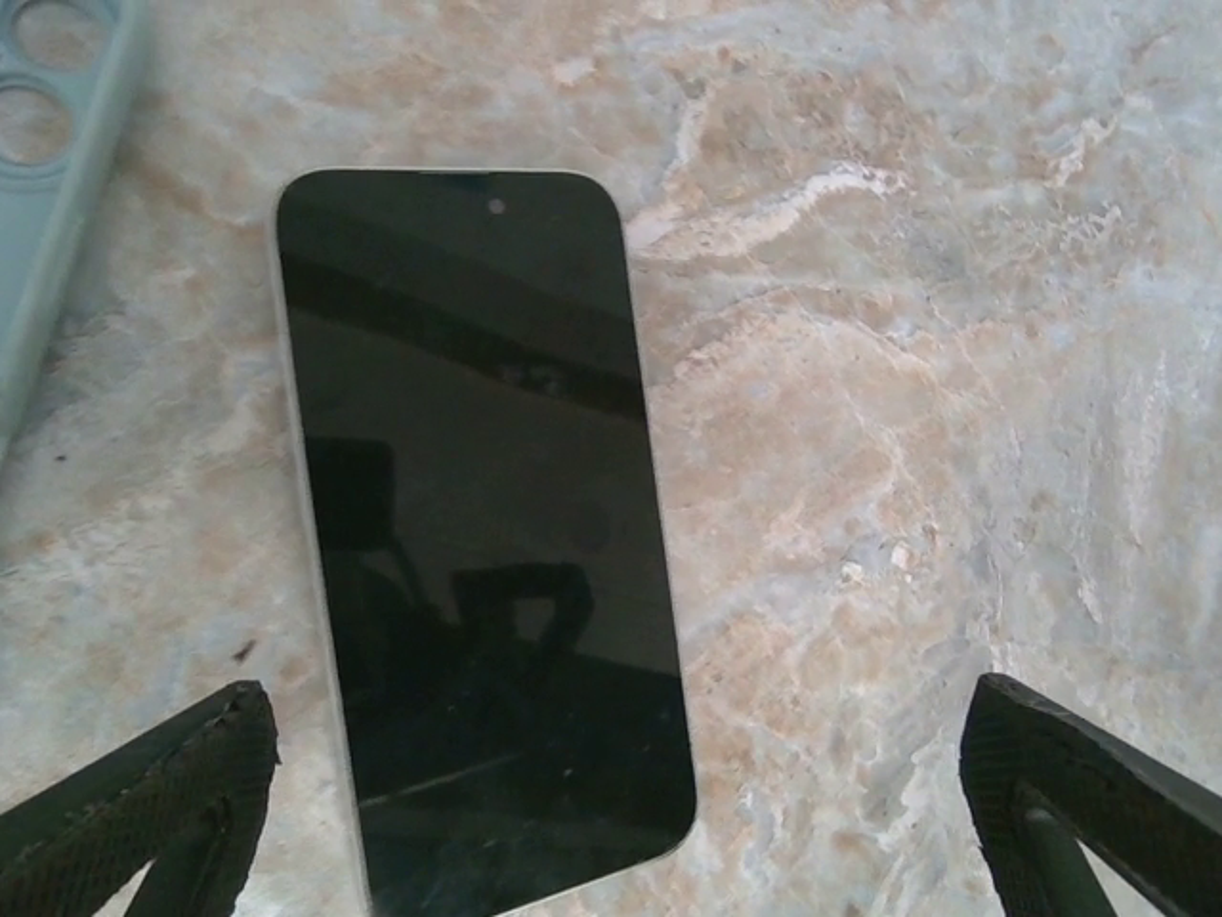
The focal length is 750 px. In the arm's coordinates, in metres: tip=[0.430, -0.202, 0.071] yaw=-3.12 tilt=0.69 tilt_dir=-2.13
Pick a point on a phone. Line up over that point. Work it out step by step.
Phone: at (478, 457)
Where the gripper would land: (500, 651)
Gap right in the image ≈ -0.005 m
Gap up in the image ≈ 0.037 m
Image right, in the arm's axes = (cos(yaw), sin(yaw)) = (cos(-3.12), sin(-3.12)) = (-1.000, -0.022)
Image up, in the arm's axes = (-sin(yaw), cos(yaw)) = (0.022, -1.000)
Move = gap right × image right + gap up × image up = -0.005 × (-1.000, -0.022) + 0.037 × (0.022, -1.000) = (0.006, -0.037) m
New position = tip + move = (0.430, -0.202) + (0.006, -0.037) = (0.436, -0.239) m
Distance to move = √(0.006² + (-0.037)²) = 0.037 m
Lined up already (within 0.02 m)? 0.037 ≥ 0.02, so no
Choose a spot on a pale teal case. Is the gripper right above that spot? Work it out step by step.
Pale teal case: at (48, 199)
Where the gripper would land: (500, 651)
Gap right in the image ≈ -0.079 m
Gap up in the image ≈ 0.081 m
Image right, in the arm's axes = (cos(yaw), sin(yaw)) = (cos(-3.12), sin(-3.12)) = (-1.000, -0.022)
Image up, in the arm's axes = (-sin(yaw), cos(yaw)) = (0.022, -1.000)
Move = gap right × image right + gap up × image up = -0.079 × (-1.000, -0.022) + 0.081 × (0.022, -1.000) = (0.081, -0.079) m
New position = tip + move = (0.430, -0.202) + (0.081, -0.079) = (0.511, -0.281) m
Distance to move = √(0.081² + (-0.079)²) = 0.113 m
Lined up (within 0.02 m)? 0.113 ≥ 0.02, so no
